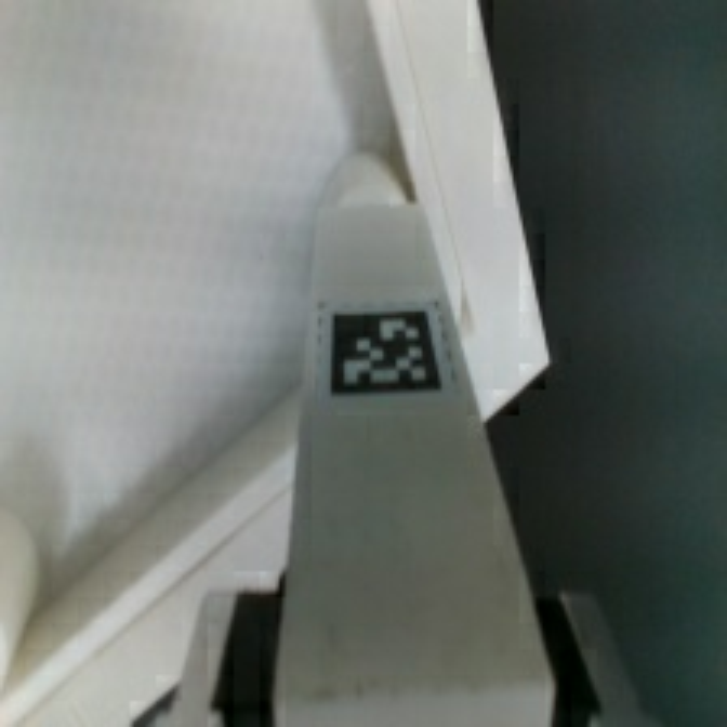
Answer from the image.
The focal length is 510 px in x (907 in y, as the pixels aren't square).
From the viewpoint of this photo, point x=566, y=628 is 8.7 centimeters away.
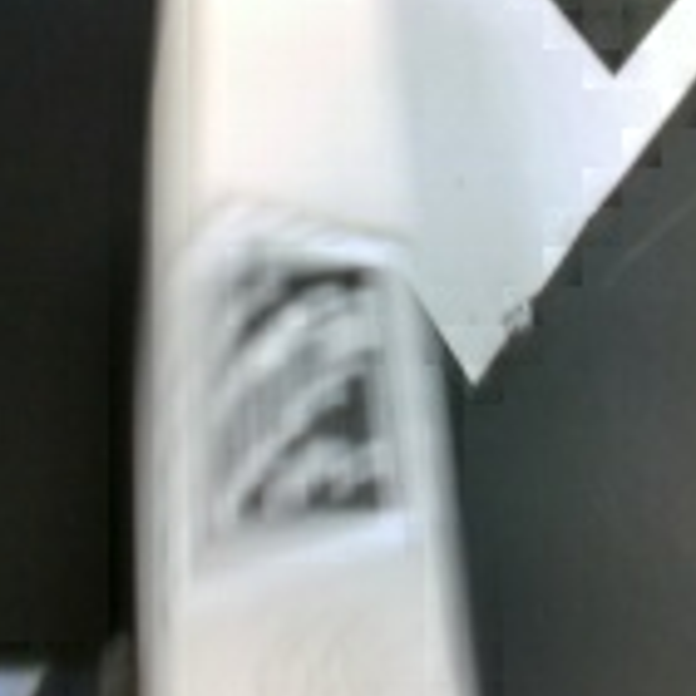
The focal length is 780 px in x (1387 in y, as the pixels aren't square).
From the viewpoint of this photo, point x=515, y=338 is 13.4 centimeters away.
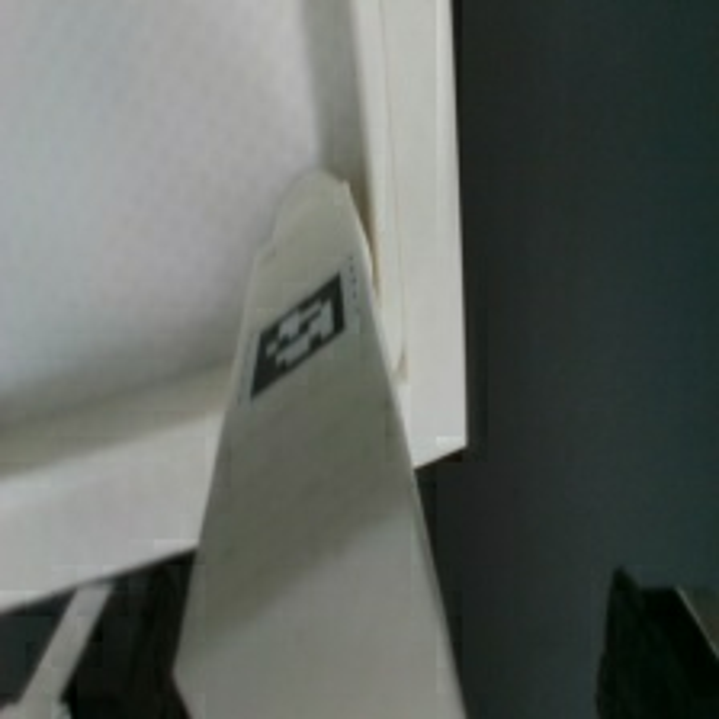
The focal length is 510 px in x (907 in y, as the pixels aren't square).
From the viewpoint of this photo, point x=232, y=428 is 9.8 centimeters away.
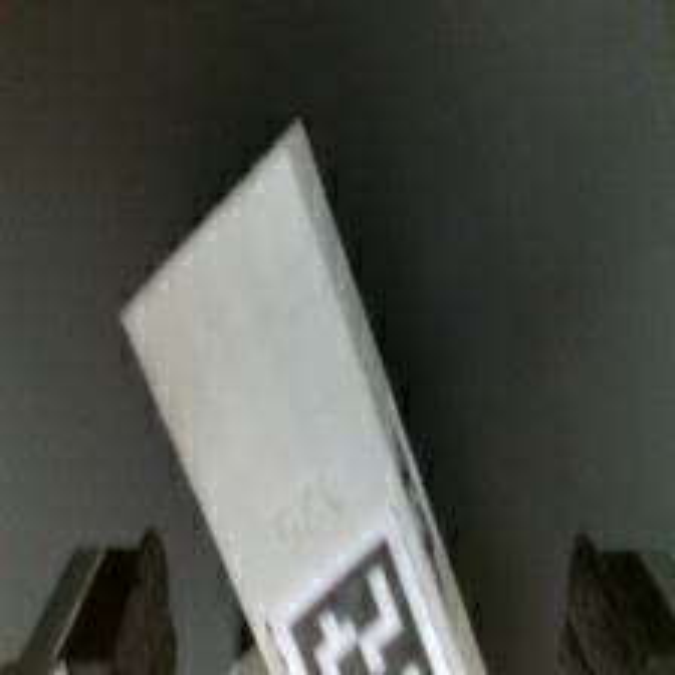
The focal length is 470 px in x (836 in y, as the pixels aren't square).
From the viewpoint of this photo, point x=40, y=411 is 11.2 centimeters away.
